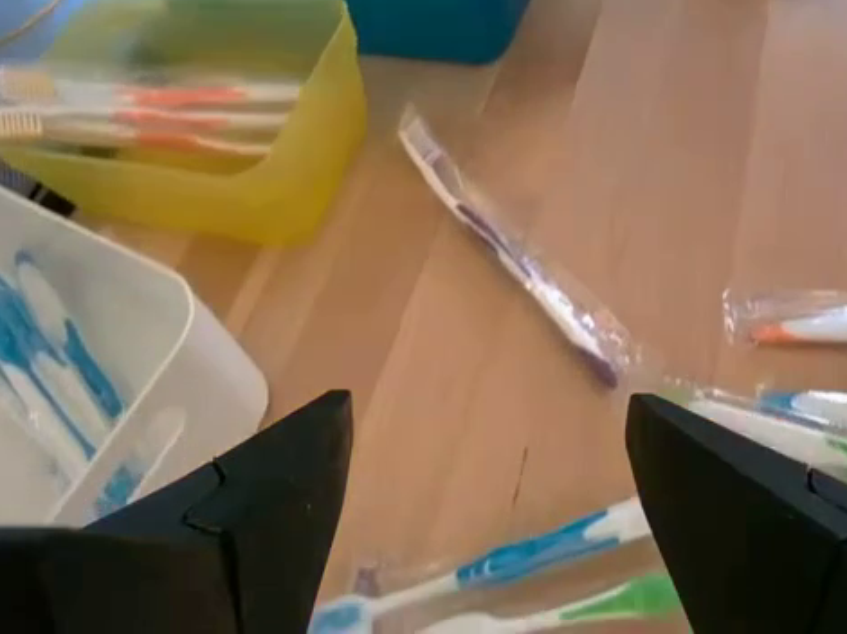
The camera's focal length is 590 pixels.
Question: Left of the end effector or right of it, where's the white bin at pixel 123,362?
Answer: Left.

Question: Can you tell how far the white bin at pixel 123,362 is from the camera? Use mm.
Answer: 298 mm.

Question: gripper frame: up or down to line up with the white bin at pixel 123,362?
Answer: Down.

